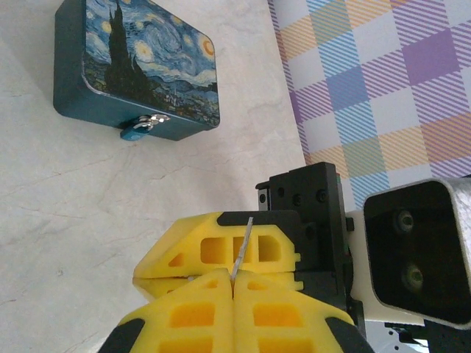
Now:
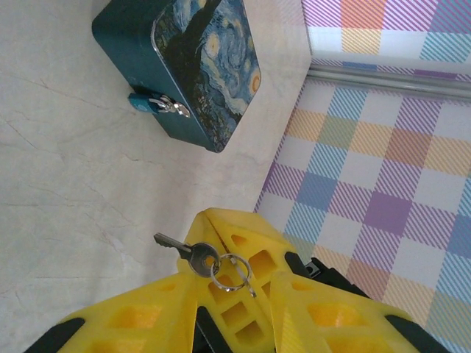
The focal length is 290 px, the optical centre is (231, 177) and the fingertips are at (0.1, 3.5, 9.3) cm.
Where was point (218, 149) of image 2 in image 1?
[215, 123]
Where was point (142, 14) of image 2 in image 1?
[73, 76]
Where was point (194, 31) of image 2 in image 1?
[119, 54]
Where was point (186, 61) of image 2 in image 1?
[130, 81]
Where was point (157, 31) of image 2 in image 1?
[90, 79]
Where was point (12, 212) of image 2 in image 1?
[103, 267]
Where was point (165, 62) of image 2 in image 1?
[115, 95]
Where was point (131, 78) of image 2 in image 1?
[110, 122]
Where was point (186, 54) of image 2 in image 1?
[126, 75]
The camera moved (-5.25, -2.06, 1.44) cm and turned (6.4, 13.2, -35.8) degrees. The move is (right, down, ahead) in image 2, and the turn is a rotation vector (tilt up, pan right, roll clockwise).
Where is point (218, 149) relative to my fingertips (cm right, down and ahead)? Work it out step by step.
Same point in image 1: (215, 123)
Lens distortion: small
With the camera's turn undone = (215, 123) rotated by (-6.4, -13.2, 35.8) degrees = (177, 134)
Disparity in x = 177 − 218 = -41 px
Pixels from centre = 177 − 231 = -54 px
Depth = (focal length × move right − pixels from centre × move ahead) / disparity = (290 × (-5.25) − (-54) × 1.44) / (-41) = (-1522.5 − (-77.76)) / (-41) = -1444.74 / (-41) = 35.2 cm
Right of the camera = (x − centre x) × depth / focal length = (218 − 231) × 35.2 / 290 = -1.6 cm
Down from the camera = (y − centre y) × depth / focal length = (149 − 177) × 35.2 / 290 = -3.4 cm
From the fingertips = (right, down, depth) − fingertips = (-1.6, -3.4, 35.2) − (0.1, 3.5, 9.3) = (-1.7, -6.9, 25.9) cm
Between the fingers? no
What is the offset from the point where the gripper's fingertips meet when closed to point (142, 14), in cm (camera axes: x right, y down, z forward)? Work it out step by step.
Same point in image 1: (73, 76)
Lens distortion: small
With the camera's turn undone = (73, 76) rotated by (-6.4, -13.2, 35.8) degrees = (82, 0)
Disparity in x = 82 − 142 = -60 px
Pixels from centre = 82 − 231 = -149 px
Depth = (focal length × move right − pixels from centre × move ahead) / disparity = (290 × (-5.25) − (-149) × 1.44) / (-60) = (-1522.5 − (-214.56)) / (-60) = -1307.94 / (-60) = 21.8 cm
Right of the camera ≈ -6.7 cm
Down from the camera ≈ -12.5 cm
From the fingertips = (right, down, depth) − fingertips = (-6.7, -12.5, 21.8) − (0.1, 3.5, 9.3) = (-6.8, -16.0, 12.5) cm
Between the fingers? no
